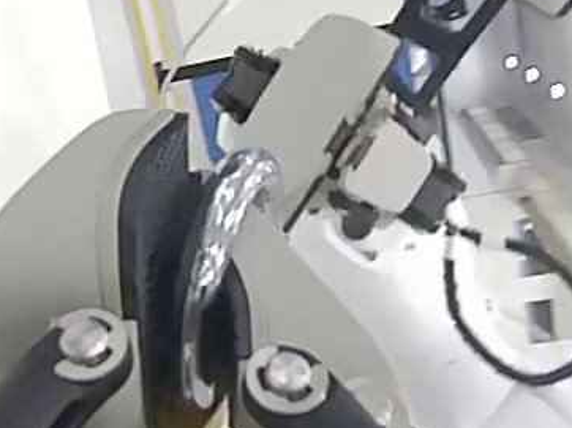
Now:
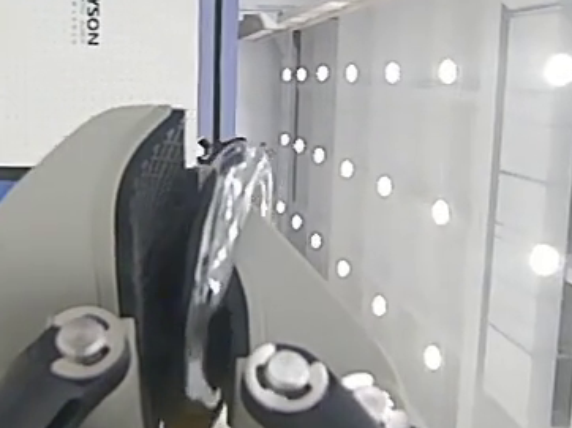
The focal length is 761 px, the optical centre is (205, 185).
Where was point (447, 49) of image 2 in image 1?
out of view
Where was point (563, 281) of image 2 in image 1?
out of view
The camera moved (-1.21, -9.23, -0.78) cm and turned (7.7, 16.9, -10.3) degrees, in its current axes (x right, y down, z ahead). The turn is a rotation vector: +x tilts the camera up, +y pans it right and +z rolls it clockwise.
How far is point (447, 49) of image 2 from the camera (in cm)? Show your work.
Match in image 1: out of view, so can't triangulate
Estimated depth ≈ 885.3 cm
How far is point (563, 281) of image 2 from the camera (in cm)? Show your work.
Match in image 1: out of view, so can't triangulate
Estimated depth ≈ 771.1 cm
